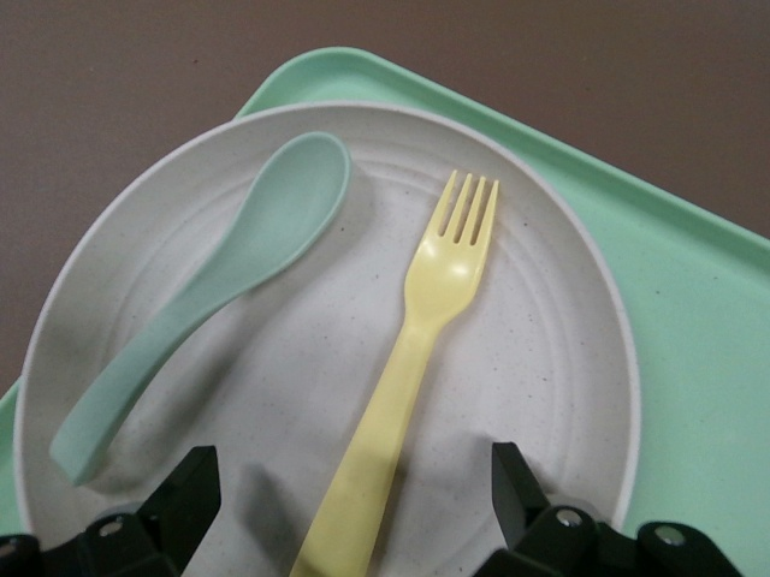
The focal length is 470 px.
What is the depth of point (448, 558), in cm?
14.4
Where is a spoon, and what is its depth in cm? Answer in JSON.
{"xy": [217, 290], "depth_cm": 15.5}
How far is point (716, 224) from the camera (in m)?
0.155
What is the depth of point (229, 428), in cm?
16.5
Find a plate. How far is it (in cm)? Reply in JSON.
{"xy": [325, 348], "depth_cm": 17.0}
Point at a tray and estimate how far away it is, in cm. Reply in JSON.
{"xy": [710, 361], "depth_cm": 15.8}
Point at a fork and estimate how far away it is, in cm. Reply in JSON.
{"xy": [409, 373], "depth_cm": 15.8}
